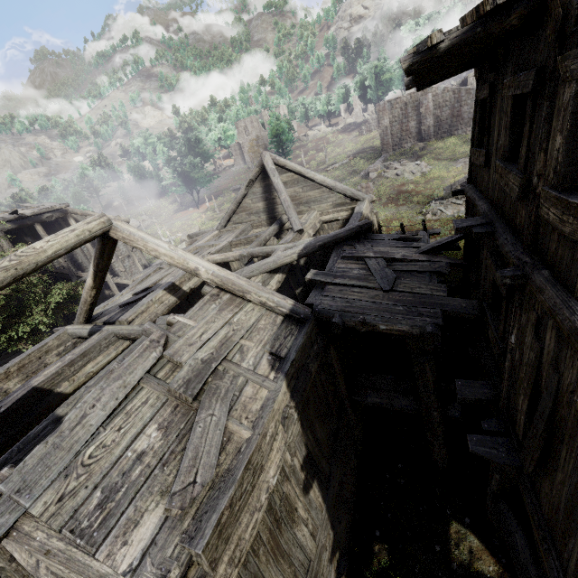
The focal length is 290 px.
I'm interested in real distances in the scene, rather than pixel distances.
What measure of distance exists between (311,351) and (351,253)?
12.4ft

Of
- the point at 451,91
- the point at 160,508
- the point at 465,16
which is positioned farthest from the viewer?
the point at 451,91

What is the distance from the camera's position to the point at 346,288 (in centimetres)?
712

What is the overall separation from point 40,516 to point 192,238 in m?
16.5

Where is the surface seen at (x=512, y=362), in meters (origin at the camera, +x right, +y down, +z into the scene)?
(3.38, 1.11, 4.37)

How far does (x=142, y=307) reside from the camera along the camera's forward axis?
386 inches

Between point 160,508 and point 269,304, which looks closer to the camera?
point 160,508

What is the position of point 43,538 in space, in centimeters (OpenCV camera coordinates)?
(-260, 265, 307)

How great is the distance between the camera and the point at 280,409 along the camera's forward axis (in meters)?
4.82

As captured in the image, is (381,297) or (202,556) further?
(381,297)

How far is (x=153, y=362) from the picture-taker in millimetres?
4695

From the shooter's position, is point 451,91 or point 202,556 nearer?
point 202,556

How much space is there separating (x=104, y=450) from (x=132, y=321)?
652 centimetres

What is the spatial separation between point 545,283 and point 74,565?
5.74m

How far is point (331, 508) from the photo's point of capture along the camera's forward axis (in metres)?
6.02

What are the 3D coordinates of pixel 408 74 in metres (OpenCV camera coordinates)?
(1.48, -2.66, 3.59)

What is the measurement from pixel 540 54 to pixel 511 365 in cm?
403

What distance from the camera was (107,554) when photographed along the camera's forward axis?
3047 millimetres

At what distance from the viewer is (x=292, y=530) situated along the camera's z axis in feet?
15.4

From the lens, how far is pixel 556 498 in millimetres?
3096

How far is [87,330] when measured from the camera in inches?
371

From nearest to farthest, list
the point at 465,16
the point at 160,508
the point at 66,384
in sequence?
1. the point at 465,16
2. the point at 160,508
3. the point at 66,384

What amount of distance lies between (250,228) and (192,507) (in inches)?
554
